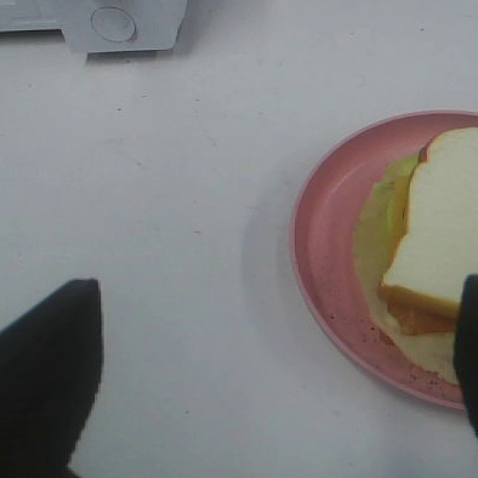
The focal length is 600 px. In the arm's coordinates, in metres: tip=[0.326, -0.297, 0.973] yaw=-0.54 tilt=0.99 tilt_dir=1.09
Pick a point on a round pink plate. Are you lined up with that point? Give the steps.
Round pink plate: at (333, 246)
Where the gripper would land if it went straight down: below the picture
Error right in the picture: about 0.023 m
Error up in the picture: about 0.144 m
Picture right, in the arm's axes = (cos(yaw), sin(yaw)) = (cos(-0.54), sin(-0.54)) = (0.858, -0.514)
Picture up, in the arm's axes = (-sin(yaw), cos(yaw)) = (0.514, 0.858)
Move = error right * picture right + error up * picture up = 0.023 * (0.858, -0.514) + 0.144 * (0.514, 0.858) = (0.094, 0.112) m
Goal = tip + move = (0.326, -0.297) + (0.094, 0.112) = (0.420, -0.185) m
Length of the move = sqrt(0.094^2 + 0.112^2) = 0.146 m
Lined up (within 0.02 m)? 0.146 >= 0.02, so no
